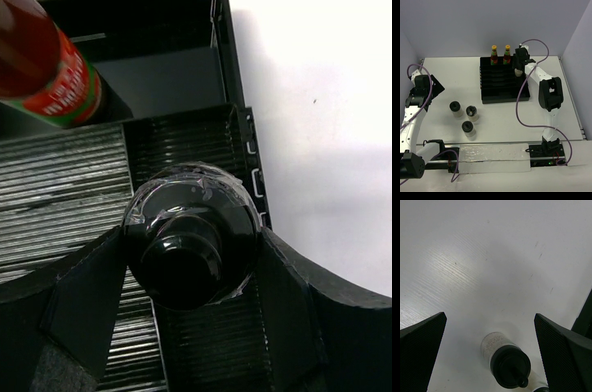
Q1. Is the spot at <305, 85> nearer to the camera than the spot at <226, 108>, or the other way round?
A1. The spot at <226, 108>.

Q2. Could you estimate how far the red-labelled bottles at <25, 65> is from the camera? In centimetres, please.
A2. 14.4 cm.

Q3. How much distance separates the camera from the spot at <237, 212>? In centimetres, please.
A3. 12.7 cm.

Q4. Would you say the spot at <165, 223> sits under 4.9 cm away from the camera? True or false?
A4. False.

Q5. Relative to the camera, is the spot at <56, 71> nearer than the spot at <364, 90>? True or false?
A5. True.

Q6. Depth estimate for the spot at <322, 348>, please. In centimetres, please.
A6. 6.5 cm.

